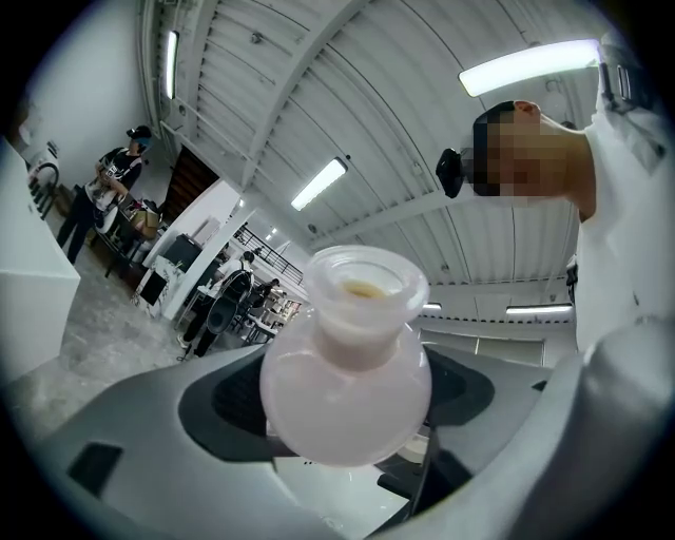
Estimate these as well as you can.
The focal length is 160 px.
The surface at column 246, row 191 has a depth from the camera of 262 centimeters.
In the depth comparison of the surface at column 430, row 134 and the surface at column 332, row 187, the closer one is the surface at column 430, row 134.
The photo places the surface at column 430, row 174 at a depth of 137 centimeters.
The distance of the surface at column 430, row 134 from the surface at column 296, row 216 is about 259 centimeters.
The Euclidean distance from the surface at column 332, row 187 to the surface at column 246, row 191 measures 182 centimeters.
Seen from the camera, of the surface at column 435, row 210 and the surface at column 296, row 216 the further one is the surface at column 296, row 216.
